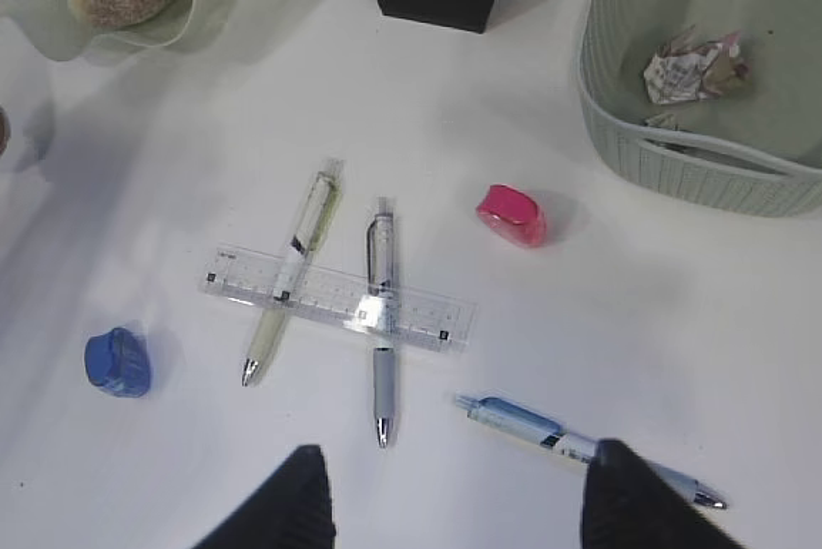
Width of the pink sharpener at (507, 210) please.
40 millimeters
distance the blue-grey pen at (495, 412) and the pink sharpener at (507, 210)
Roughly 110 millimeters in a straight line.
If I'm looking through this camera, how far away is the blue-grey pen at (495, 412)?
Estimated at 379 millimeters.
